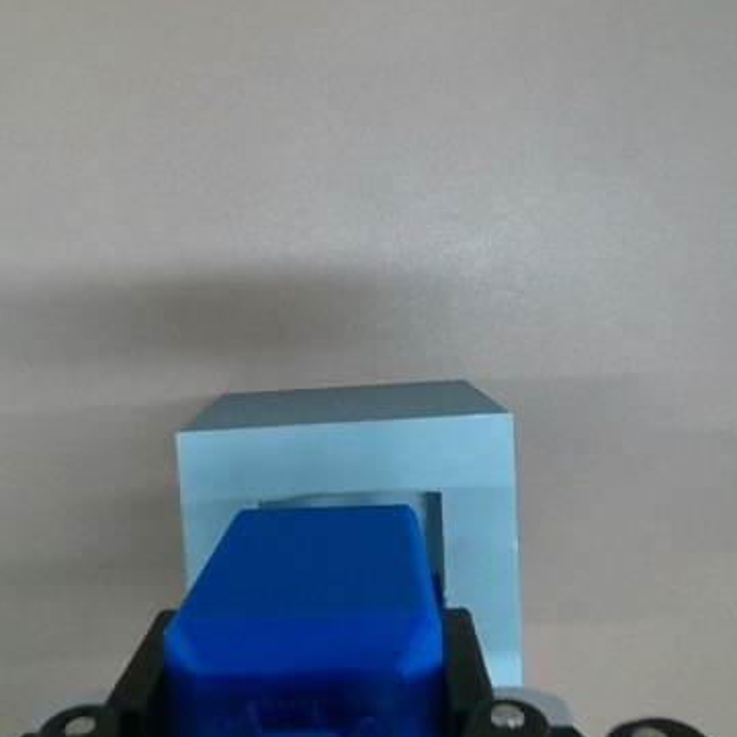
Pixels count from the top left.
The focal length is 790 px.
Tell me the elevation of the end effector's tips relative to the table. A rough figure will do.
around 0.14 m
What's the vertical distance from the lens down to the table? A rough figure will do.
around 0.29 m
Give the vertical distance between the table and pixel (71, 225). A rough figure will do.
around 0.00 m
